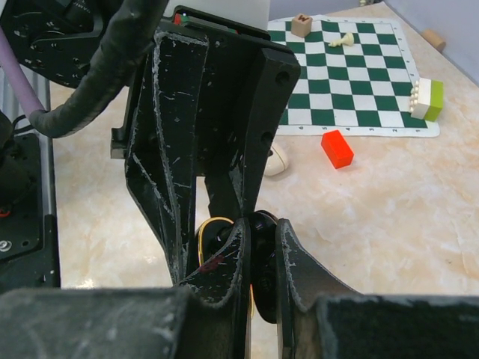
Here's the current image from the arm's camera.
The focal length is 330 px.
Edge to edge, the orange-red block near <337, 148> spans 3 centimeters.
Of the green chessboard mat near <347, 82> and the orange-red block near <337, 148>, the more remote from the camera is the green chessboard mat.
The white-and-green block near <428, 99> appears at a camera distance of 51 centimeters.
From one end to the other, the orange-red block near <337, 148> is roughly 6 centimeters.
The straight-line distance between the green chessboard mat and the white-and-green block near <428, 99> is 14 centimeters.
